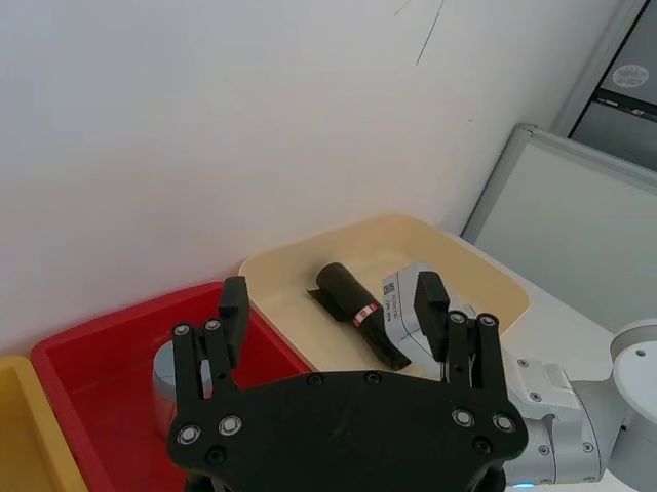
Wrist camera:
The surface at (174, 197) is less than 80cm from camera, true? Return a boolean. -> True
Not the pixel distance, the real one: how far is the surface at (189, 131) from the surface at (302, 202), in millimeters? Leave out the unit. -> 178
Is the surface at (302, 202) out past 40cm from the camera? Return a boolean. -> True
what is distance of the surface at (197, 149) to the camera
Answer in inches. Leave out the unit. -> 13.6
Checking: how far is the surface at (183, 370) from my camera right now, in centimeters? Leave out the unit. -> 13.0
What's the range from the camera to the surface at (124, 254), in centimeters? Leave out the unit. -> 35.0
